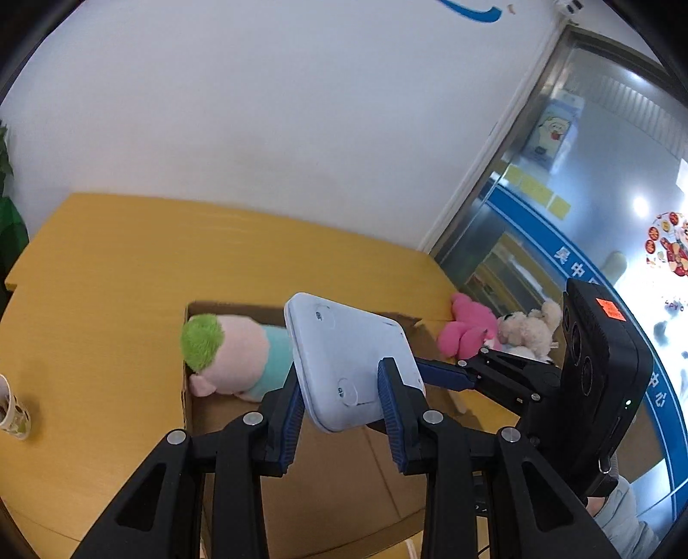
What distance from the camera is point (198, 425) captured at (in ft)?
0.862

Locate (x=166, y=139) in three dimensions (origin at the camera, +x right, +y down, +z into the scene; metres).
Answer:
(-0.436, -0.390, 0.451)

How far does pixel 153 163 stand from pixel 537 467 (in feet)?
2.607

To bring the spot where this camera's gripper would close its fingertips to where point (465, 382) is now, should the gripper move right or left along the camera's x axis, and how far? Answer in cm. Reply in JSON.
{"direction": "right", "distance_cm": 8.3}

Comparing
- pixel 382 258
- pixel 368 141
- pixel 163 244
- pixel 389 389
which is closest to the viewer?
pixel 389 389

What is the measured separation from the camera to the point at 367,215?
2.824 ft

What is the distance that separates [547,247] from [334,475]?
0.925 metres

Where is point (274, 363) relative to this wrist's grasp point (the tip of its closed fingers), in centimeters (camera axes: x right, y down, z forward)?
(-7.7, 3.9, 15.1)

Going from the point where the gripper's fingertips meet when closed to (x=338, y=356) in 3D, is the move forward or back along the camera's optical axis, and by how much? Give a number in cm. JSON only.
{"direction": "back", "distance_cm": 2.4}

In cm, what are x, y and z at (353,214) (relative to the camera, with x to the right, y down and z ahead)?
(3.0, -27.5, 84.1)

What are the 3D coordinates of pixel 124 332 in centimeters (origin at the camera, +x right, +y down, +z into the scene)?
(-33.0, 5.2, 29.4)

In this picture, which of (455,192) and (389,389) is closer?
(389,389)

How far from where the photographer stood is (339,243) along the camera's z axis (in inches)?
30.96

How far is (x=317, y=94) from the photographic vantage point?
0.515 metres

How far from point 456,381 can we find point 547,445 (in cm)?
8.1

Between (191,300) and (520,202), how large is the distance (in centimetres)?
107.1

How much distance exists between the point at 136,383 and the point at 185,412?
0.438 feet

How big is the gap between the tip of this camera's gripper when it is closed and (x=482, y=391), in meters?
0.107

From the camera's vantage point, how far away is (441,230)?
1.023 m

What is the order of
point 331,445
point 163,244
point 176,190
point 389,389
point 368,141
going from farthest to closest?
1. point 368,141
2. point 176,190
3. point 163,244
4. point 331,445
5. point 389,389

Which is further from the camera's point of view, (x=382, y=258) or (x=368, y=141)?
(x=382, y=258)

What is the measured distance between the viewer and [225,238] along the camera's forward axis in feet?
1.854

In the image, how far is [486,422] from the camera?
1.636 ft

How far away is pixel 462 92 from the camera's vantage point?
0.588 m

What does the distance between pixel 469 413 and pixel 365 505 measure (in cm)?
24.2

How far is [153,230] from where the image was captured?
469 mm
